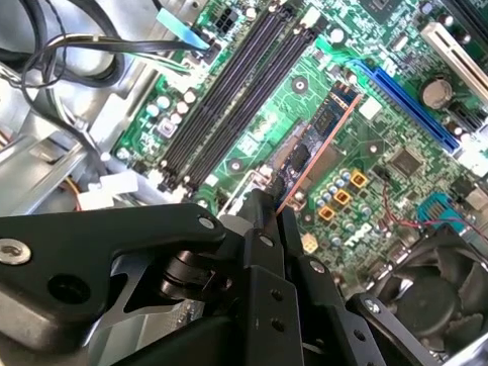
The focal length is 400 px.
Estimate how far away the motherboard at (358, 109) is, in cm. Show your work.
True size ~ 23.5 cm
Endpoints: (204, 8), (468, 182)
Size in pixels = sqrt((468 - 204)**2 + (182 - 8)**2) = 316 px
Depth = focal length * true size / size in pixels = 400 * 23.5 / 316 = 29.7 cm
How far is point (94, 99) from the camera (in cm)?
29.1
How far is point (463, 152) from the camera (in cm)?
31.1
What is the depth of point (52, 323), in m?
0.06
